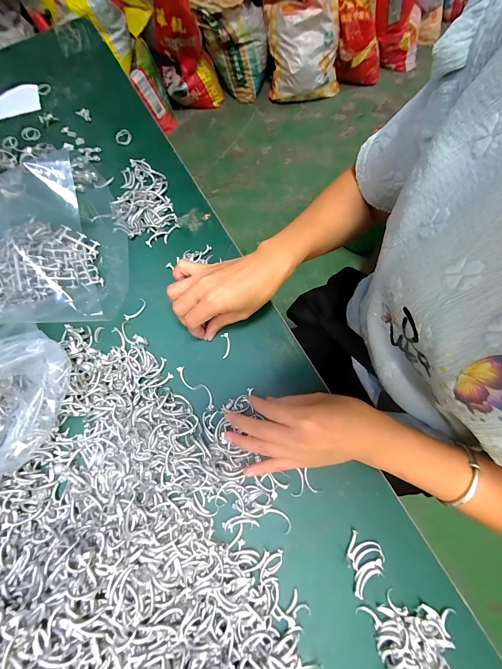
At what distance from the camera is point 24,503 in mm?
287

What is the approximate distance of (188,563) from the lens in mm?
267

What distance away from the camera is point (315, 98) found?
1433 mm

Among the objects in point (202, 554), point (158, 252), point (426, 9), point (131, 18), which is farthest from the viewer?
point (426, 9)

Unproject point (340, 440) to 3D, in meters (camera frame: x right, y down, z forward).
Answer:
(0.080, 0.094, 0.244)

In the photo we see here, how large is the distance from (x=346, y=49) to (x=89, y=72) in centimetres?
138.9

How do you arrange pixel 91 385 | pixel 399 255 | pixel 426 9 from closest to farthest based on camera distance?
pixel 399 255 < pixel 91 385 < pixel 426 9

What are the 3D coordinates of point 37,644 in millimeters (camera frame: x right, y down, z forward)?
(-166, 243, 225)

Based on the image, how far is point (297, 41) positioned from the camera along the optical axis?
123.7 cm

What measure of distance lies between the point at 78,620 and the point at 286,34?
1.86 metres

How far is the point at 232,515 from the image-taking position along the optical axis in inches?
11.17

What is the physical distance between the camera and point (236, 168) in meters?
1.35

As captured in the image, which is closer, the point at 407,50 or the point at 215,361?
the point at 215,361

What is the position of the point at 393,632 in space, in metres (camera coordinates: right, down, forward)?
(0.129, 0.268, 0.247)

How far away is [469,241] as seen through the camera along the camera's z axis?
186 mm

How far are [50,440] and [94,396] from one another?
0.06 metres

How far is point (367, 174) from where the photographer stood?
31.8 cm

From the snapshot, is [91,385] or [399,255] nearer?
[399,255]

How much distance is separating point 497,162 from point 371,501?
30.4 centimetres

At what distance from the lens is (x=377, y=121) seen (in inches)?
54.21

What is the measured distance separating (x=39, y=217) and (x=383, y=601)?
1.899 ft

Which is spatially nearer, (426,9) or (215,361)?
(215,361)

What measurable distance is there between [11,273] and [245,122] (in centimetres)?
150.5
